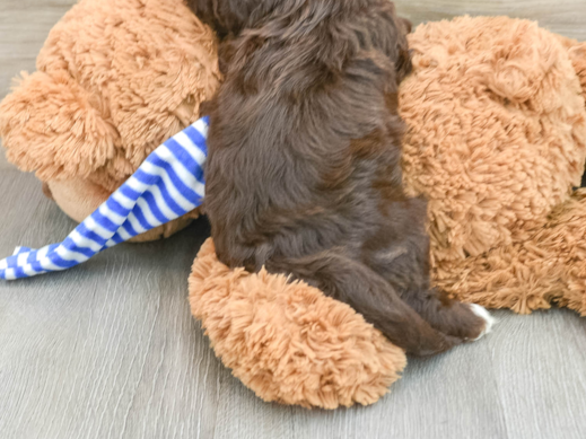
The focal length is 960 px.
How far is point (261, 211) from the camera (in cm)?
52.6
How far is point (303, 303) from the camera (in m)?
0.507
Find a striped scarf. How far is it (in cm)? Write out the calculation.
Pixel: (127, 208)
Endpoints: (0, 278), (206, 154)
Size in pixels = sqrt((206 - 0)**2 + (278 - 154)**2) = 240 px
Real size ~ 14.3 cm
Depth = focal length * real size / size in pixels = 960 * 14.3 / 240 = 57.2 cm
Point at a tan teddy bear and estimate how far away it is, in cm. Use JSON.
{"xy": [454, 152], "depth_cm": 55.7}
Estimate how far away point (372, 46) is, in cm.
54.4
